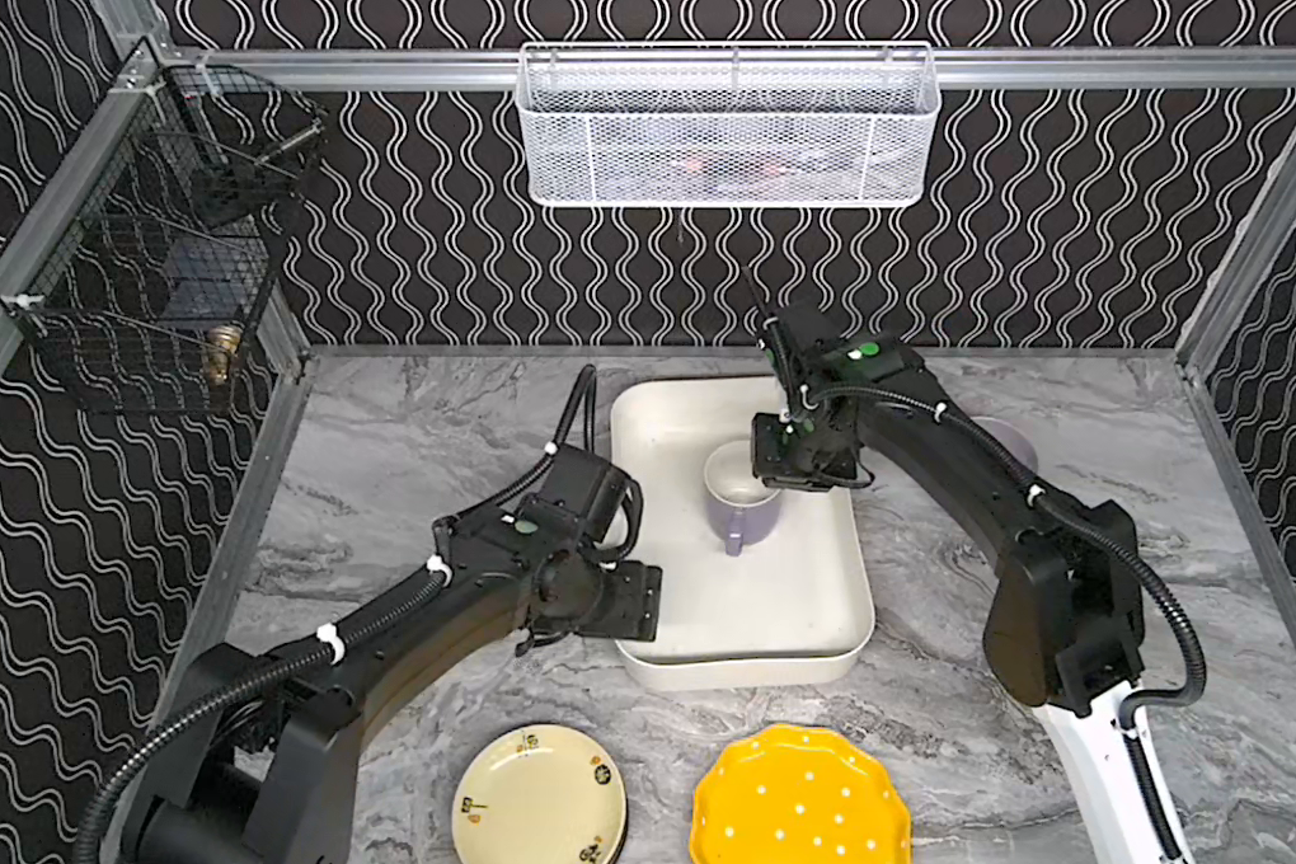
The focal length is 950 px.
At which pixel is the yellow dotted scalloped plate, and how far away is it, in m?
(810, 806), 0.859 m
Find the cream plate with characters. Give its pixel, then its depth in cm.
(534, 788), 85.5 cm
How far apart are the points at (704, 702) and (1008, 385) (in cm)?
57.2
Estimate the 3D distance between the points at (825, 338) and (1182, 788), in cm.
53.9
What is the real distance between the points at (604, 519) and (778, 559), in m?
0.335
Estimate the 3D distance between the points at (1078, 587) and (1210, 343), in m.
0.725
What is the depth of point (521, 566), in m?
0.622
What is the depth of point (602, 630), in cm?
80.4
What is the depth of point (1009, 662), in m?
0.638
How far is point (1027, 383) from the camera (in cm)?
119.8
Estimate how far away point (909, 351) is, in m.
0.751
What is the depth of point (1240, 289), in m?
1.149
